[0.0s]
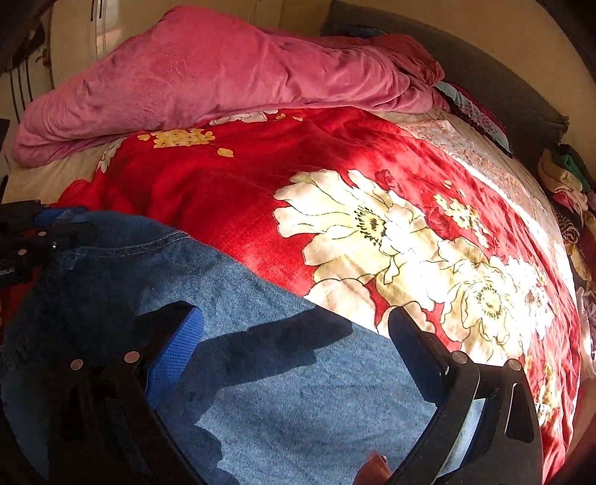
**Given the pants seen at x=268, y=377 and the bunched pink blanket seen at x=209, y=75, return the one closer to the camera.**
the pants

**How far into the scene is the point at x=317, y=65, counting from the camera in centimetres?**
33.3 cm

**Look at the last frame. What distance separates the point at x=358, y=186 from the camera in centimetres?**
20.8 cm

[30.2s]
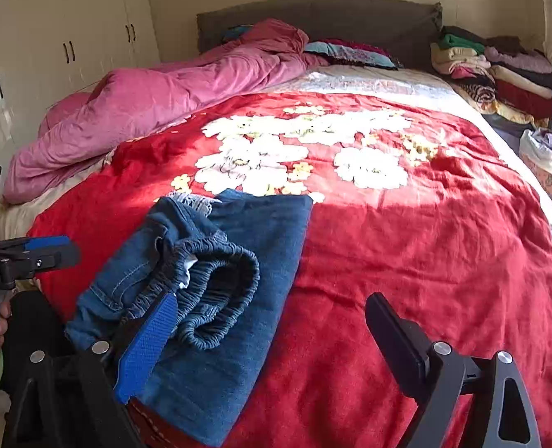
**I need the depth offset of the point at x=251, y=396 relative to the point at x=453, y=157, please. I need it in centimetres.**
-15.9 cm

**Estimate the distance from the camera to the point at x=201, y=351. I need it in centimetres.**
17.1 cm

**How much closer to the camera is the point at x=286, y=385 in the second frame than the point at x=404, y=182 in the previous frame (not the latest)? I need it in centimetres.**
9.7 cm

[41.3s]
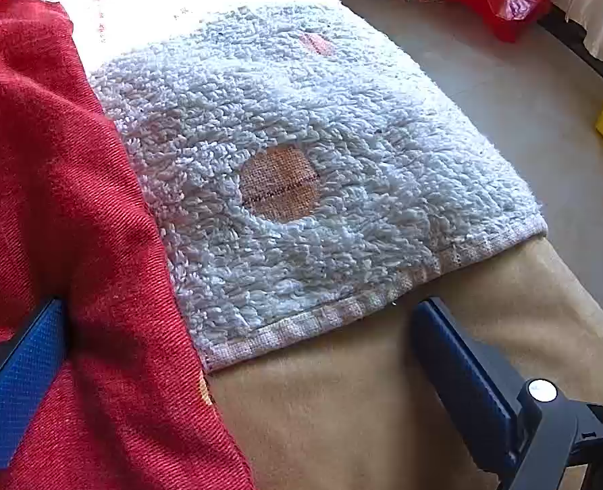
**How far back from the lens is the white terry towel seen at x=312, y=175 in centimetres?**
10.8 cm

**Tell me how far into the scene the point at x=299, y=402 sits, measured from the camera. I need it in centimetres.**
8.5 cm

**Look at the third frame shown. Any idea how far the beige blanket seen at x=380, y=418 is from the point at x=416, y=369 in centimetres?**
1.5 cm

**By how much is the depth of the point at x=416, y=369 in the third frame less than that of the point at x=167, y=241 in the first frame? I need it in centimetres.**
3.2 cm

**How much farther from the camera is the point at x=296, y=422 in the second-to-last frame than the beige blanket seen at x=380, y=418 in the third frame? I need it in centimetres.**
5.0 cm

